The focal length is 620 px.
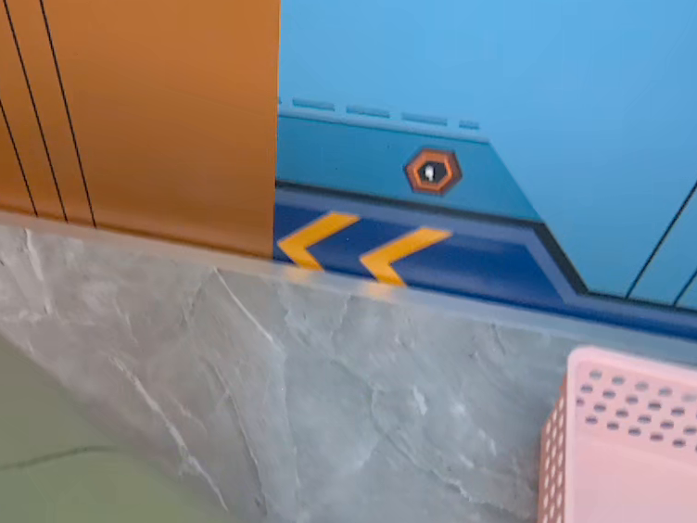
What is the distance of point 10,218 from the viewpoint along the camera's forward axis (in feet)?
2.097

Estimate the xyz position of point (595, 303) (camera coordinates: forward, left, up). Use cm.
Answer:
(63.3, -21.6, -4.0)

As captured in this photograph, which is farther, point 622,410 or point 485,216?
point 485,216

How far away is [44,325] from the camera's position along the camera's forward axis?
1.766 ft

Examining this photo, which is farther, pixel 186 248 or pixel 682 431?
pixel 186 248

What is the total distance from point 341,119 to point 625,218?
9.49 inches

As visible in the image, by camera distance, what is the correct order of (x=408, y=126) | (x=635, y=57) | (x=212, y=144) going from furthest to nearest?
(x=212, y=144) → (x=408, y=126) → (x=635, y=57)

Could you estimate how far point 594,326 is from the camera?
619 mm

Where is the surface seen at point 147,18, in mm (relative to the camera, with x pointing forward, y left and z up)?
(499, 164, 182)

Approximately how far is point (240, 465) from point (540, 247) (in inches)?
12.56

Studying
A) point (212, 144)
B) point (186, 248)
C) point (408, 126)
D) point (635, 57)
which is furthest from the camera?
point (186, 248)

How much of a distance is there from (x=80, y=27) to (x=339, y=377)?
0.354m

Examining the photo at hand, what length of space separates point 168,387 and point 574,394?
0.308m

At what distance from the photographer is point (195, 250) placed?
24.53 inches

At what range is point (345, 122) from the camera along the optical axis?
0.541 m

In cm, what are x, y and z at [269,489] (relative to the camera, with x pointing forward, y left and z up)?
(46.3, 6.3, -16.4)

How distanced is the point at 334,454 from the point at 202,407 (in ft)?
0.375

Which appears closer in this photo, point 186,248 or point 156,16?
point 156,16

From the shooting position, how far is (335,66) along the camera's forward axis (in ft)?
1.672

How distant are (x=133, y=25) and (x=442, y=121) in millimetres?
258

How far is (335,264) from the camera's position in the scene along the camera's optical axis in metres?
0.647

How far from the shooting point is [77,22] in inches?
20.01

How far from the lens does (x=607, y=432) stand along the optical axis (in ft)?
1.693
